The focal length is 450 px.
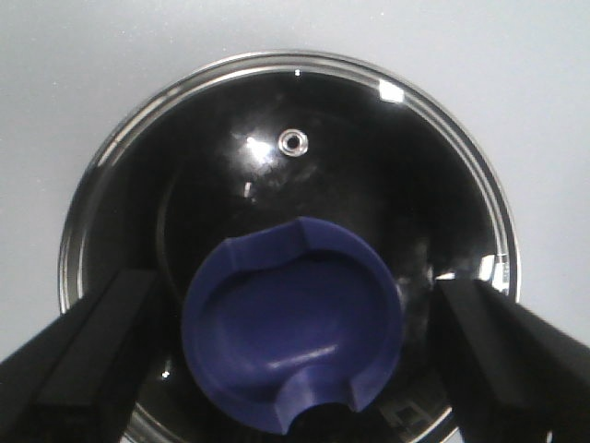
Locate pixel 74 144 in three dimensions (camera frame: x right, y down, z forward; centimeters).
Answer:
(-12.3, -3.1, 25.2)

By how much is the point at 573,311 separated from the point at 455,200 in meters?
0.149

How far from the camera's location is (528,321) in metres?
0.084

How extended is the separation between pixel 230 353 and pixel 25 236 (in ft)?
0.618

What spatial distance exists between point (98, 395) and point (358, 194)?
0.639 ft

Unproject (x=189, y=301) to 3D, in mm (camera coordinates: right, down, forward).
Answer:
(-29, 27, 122)

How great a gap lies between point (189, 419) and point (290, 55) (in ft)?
0.496

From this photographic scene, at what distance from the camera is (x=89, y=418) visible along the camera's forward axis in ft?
0.229

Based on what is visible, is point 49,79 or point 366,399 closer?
point 366,399

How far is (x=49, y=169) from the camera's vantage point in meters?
0.253

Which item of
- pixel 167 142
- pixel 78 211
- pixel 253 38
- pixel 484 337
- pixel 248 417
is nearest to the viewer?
pixel 484 337

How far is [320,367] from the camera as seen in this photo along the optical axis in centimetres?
12.8

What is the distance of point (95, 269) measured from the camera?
0.582 ft

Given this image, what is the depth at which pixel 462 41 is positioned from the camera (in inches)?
9.99

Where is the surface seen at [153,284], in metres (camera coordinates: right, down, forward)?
(-0.031, 0.018, 0.100)

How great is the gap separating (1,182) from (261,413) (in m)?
0.212

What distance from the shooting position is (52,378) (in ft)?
0.238

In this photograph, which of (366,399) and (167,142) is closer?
(366,399)

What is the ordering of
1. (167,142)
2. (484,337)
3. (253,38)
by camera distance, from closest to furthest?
(484,337) → (167,142) → (253,38)

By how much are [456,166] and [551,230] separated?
0.133 meters

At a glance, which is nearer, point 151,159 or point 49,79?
point 151,159

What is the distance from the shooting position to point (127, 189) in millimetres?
188

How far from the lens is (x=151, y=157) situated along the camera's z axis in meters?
0.189
